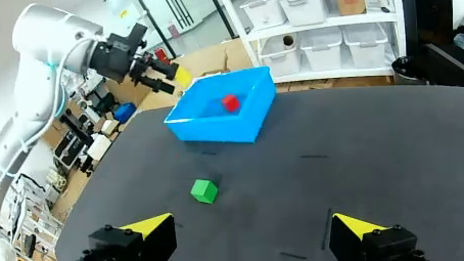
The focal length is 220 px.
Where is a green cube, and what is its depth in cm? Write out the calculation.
Location: (204, 189)
Opposite edges: (193, 185), (216, 197)
Apparent size = sqrt((216 - 193)**2 + (197 - 185)**2) = 26 px
Actual size ~ 4.4 cm
Distance from the camera = focal length * actual size / apparent size = 220 * 4.4 / 26 = 37.2 cm
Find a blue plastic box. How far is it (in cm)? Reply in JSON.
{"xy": [257, 89], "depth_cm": 41.4}
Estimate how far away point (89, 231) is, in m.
0.428
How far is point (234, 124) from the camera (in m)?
0.388
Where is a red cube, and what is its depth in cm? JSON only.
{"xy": [229, 102], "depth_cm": 49.5}
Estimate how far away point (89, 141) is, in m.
2.292
